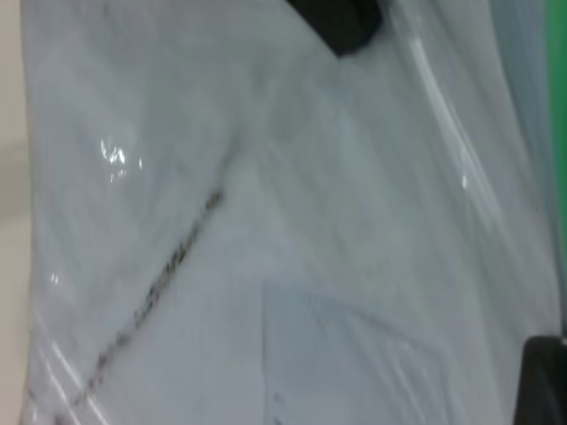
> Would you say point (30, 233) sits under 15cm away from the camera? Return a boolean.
false
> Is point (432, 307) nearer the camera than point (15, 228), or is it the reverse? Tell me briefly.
Going with point (432, 307).
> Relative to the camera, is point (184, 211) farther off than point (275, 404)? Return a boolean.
true
